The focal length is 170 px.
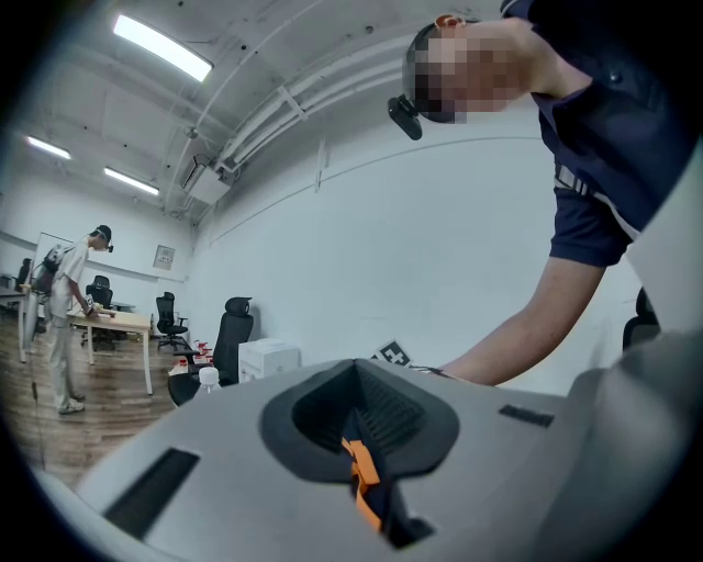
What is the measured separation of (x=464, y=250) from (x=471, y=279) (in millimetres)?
143

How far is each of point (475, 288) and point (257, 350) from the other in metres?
1.175

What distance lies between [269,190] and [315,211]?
1.028 meters

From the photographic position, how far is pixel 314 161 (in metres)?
1.433

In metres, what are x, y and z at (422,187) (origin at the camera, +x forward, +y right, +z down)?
(0.855, 0.406, -0.540)

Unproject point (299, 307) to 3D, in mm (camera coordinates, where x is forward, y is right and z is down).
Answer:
(1114, -373, 201)

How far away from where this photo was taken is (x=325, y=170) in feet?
4.169

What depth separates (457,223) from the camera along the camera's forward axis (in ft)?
2.413

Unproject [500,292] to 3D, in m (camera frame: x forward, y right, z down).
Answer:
(0.595, 0.659, 0.060)

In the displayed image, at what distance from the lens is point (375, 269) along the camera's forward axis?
90.4 cm

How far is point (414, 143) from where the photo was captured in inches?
36.79

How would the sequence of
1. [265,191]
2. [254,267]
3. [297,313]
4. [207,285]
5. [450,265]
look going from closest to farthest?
[450,265] → [297,313] → [254,267] → [265,191] → [207,285]

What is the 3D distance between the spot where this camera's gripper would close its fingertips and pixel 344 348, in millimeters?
862

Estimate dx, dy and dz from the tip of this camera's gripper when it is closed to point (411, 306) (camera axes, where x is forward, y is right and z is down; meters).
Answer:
(0.667, 0.278, 0.082)

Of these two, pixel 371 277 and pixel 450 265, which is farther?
pixel 371 277

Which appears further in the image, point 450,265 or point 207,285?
point 207,285

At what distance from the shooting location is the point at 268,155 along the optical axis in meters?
2.045

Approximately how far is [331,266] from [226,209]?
2.805 metres

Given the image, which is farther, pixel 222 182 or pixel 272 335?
pixel 222 182

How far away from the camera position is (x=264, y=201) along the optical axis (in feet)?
5.603

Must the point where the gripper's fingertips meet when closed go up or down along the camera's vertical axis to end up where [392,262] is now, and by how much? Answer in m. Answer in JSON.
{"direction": "up", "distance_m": 0.140}

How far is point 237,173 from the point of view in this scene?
203.8 cm

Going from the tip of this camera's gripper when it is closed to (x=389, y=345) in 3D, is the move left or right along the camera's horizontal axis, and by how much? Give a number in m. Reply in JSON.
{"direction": "right", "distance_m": 0.066}

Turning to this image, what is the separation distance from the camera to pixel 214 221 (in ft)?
8.654

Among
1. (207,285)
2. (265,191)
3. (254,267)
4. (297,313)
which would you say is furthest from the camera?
(207,285)

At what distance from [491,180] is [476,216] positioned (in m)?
0.268

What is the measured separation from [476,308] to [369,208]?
81.8 cm
